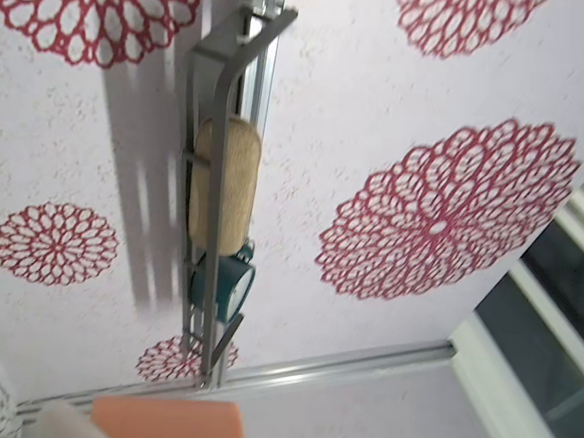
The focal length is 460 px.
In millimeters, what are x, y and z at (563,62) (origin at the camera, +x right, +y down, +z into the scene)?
(291, -165, 606)

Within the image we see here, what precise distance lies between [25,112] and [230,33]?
232 mm

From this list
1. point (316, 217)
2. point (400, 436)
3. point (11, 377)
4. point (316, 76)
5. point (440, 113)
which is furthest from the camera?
point (400, 436)

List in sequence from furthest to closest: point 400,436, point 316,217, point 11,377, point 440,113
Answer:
point 400,436, point 11,377, point 316,217, point 440,113

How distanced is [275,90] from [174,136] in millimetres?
122

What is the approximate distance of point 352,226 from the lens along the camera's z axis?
28.80 inches

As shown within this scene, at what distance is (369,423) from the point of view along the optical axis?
1020 mm

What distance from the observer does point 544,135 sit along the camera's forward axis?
2.285 feet

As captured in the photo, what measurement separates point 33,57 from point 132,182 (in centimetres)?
18.8

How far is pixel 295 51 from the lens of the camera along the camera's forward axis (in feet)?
1.571

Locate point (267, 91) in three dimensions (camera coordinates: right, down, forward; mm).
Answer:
(-29, -119, 462)

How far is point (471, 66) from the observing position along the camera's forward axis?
1.863 feet

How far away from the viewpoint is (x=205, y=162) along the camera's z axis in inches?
15.53

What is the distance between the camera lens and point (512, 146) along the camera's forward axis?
694mm

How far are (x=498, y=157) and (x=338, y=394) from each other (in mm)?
577

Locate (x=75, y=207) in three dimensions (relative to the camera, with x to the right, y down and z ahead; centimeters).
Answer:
(-27.4, -1.3, 53.6)

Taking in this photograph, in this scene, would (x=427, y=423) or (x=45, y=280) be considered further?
(x=427, y=423)

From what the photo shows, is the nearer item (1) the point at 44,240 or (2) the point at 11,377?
(1) the point at 44,240

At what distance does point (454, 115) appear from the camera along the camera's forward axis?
2.026 ft

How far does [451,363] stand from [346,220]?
0.592 m

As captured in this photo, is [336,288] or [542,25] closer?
[542,25]

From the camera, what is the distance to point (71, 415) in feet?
0.241

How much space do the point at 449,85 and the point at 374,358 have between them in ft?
2.175
